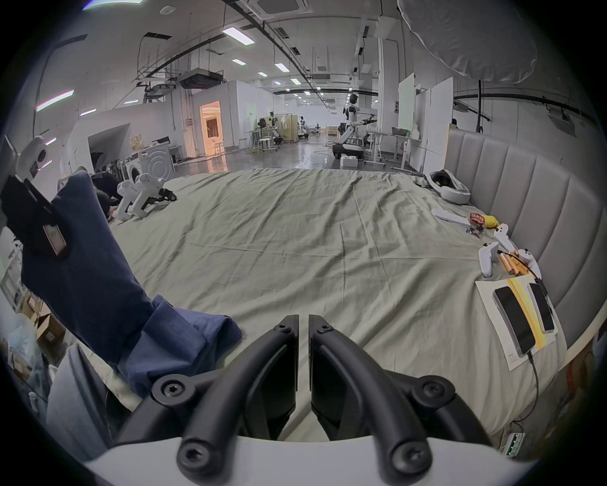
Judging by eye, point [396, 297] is 26.2 cm from the camera.
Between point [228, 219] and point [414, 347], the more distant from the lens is point [228, 219].
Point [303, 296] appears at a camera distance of 27.4 cm.
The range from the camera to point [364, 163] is 338.3 cm.
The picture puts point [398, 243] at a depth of 38.0 cm.
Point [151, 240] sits 40.7 cm from the camera.
